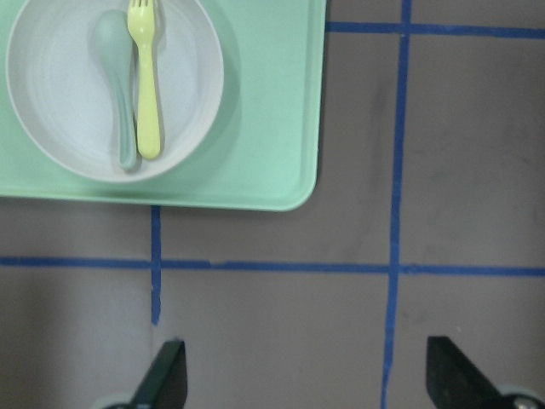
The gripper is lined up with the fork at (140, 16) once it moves 5.4 inches left and 8.3 inches up.
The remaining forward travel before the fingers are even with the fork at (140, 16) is 8.9 inches.
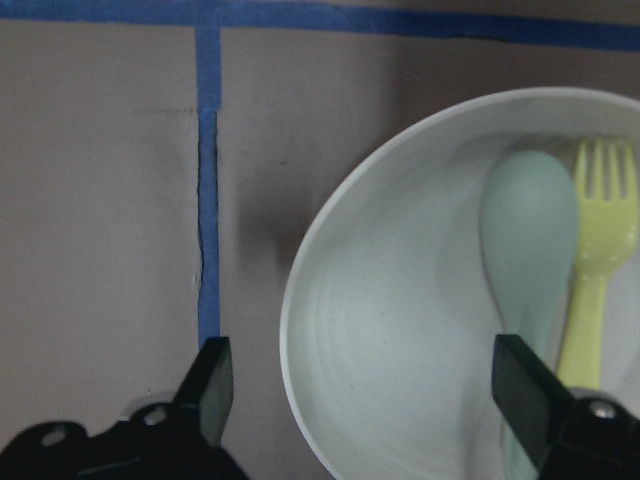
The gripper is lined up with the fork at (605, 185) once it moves 3.8 inches right and 2.1 inches up.
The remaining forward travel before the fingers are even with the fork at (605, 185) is 1.5 inches.
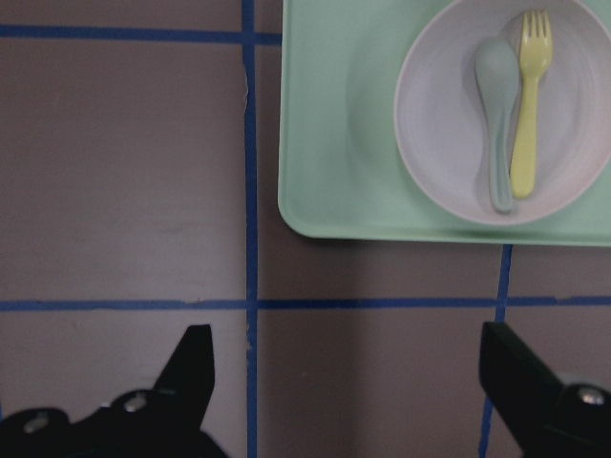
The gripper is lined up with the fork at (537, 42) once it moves 6.5 inches right and 5.7 inches up.
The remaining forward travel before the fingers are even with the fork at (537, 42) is 9.5 inches.
